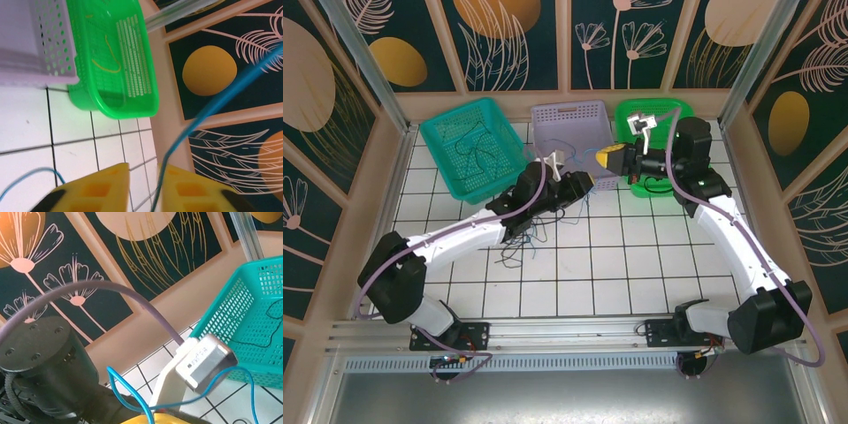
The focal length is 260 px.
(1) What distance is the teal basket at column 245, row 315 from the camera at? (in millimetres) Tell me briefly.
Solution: Roughly 662 mm from the viewpoint.
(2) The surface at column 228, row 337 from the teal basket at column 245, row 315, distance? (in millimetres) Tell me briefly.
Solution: The distance is about 87 mm.
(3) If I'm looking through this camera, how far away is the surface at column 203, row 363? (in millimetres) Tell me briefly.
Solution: It's 194 mm away.
